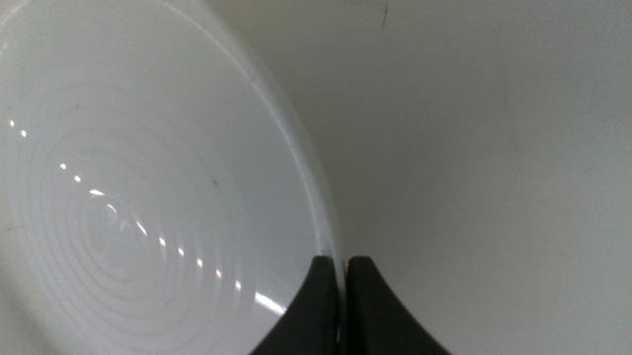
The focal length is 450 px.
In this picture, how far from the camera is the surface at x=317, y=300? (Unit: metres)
0.09m
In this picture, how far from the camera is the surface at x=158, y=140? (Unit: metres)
0.15m
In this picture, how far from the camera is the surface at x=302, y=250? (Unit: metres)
0.14m
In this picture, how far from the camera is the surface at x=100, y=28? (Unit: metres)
0.14m
